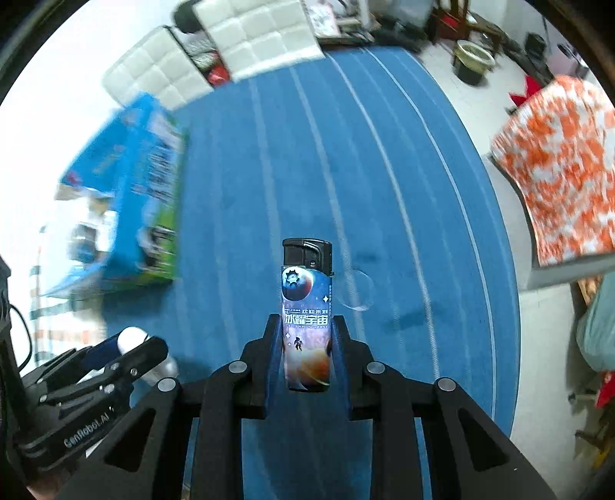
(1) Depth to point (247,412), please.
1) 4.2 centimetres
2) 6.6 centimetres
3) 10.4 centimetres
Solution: 2)
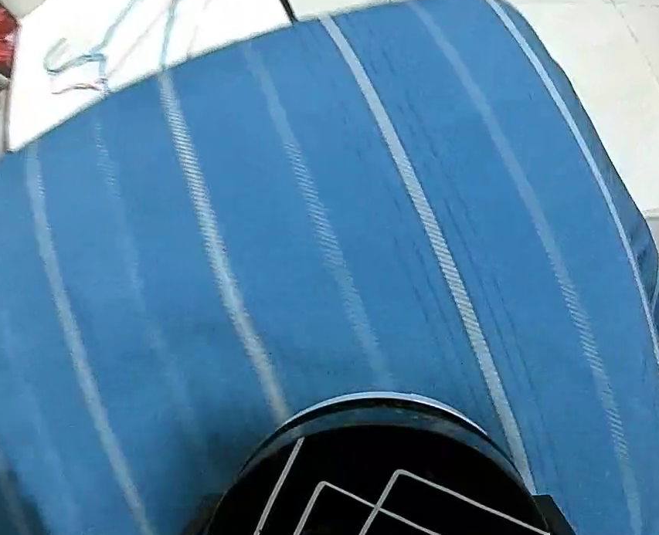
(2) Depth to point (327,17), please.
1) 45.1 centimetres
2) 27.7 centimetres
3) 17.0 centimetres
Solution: 3)
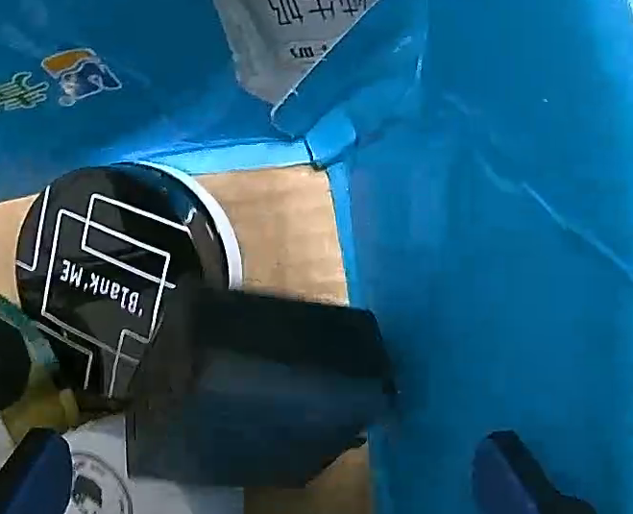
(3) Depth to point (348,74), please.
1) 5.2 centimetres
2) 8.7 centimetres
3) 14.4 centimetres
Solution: 3)
